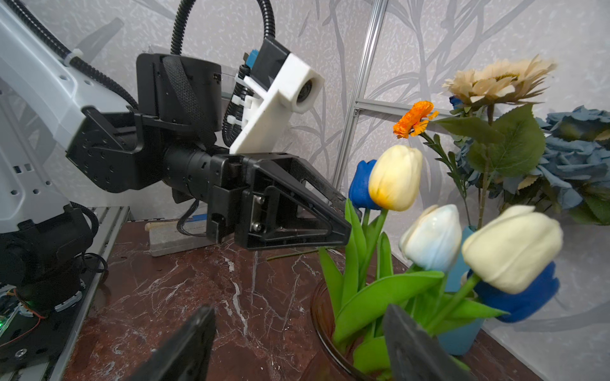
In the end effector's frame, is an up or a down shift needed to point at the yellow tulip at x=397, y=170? Up.
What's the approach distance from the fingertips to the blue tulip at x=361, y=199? 9 cm.
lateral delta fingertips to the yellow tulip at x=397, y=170 7 cm to the right.
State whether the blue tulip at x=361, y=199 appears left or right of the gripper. Right.
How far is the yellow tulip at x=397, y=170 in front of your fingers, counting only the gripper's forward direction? 8 cm.
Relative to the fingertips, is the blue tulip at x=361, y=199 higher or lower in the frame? Higher.
